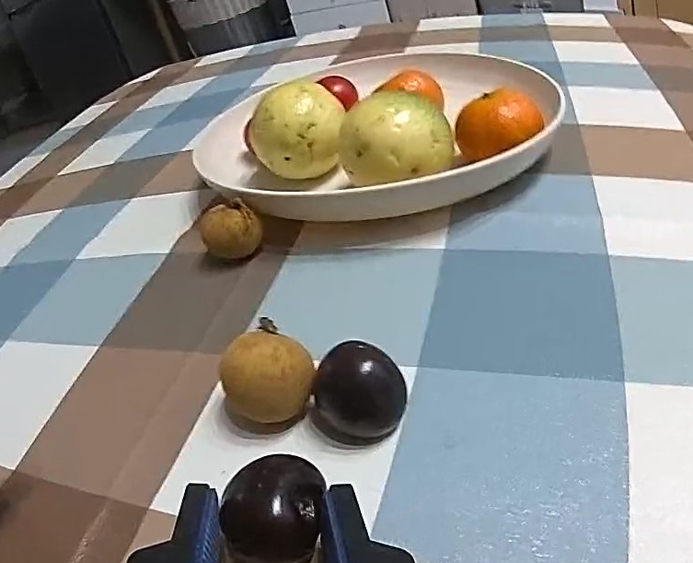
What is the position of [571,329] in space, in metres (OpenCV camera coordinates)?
(0.081, 0.015, 0.190)

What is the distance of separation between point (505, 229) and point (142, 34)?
99.37 inches

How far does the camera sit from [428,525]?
141 mm

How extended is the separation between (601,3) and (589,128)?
7.904 ft

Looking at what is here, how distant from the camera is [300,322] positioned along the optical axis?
8.71 inches

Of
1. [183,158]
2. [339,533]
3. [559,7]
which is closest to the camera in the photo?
[339,533]

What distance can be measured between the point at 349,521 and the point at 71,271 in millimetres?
263

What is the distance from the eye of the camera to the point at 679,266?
205 millimetres

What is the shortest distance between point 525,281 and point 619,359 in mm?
52

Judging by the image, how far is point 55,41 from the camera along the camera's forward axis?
2256 millimetres

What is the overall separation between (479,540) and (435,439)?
3.7 centimetres

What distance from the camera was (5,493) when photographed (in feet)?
0.57

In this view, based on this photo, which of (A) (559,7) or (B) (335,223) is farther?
(A) (559,7)

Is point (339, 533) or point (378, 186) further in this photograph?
point (378, 186)

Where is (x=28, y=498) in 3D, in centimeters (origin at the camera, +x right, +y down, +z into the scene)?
(-11.5, 7.7, 17.1)

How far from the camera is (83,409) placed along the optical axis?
0.20 m

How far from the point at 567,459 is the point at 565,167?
7.14 inches

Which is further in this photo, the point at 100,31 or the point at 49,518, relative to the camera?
the point at 100,31

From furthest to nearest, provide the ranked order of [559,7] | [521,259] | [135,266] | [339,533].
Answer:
[559,7], [135,266], [521,259], [339,533]

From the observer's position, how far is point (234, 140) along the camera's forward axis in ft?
1.14

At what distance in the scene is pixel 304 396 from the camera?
0.17 meters

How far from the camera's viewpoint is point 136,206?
13.76 inches

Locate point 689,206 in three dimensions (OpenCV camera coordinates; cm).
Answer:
(16.7, -4.2, 23.7)
